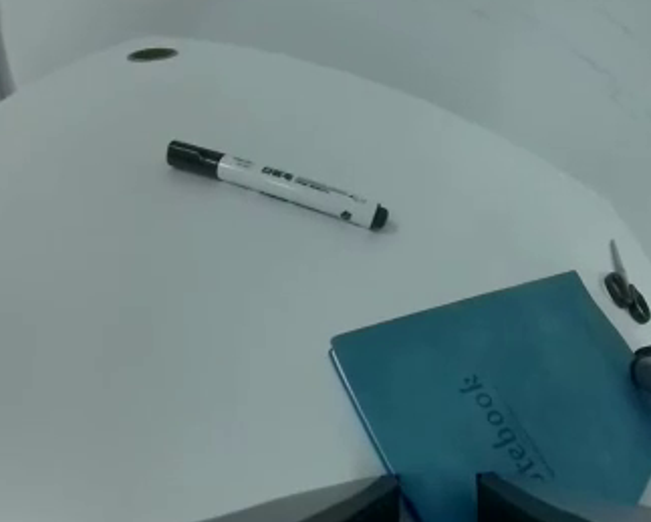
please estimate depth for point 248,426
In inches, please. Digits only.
4
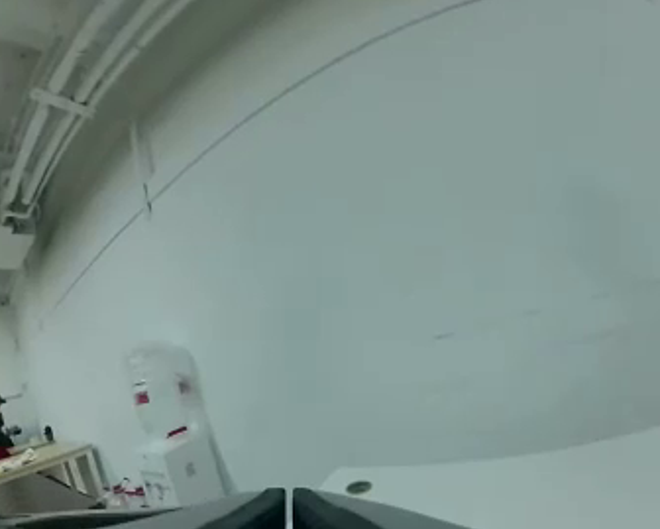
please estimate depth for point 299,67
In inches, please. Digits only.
47
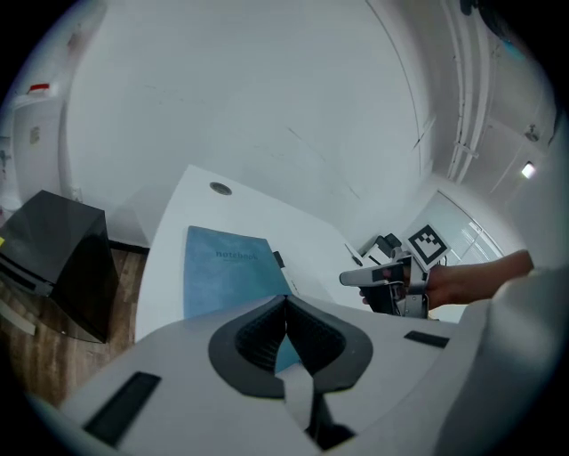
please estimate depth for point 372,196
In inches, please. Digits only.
50
